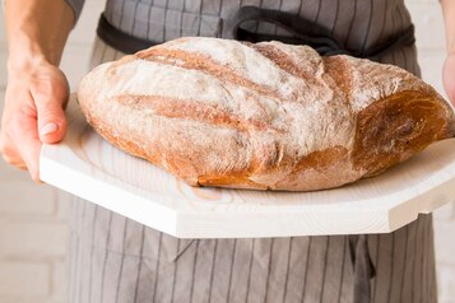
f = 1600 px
What distance is the crusty bread from the camera at, in centimeters? -> That's 139cm.
depth from camera for the wooden board at x=258, y=205
I need it in centimeters. -> Approximately 134cm.
Pixel x=245, y=290 and pixel x=251, y=210: which of them is farther from the lens? -> Pixel x=245, y=290 is deeper.
Pixel x=320, y=246: more than 400cm from the lens or not? True or false? -> false
Tell me the distance between the camera and pixel x=230, y=112. I need it in centimeters. -> 139cm, roughly.
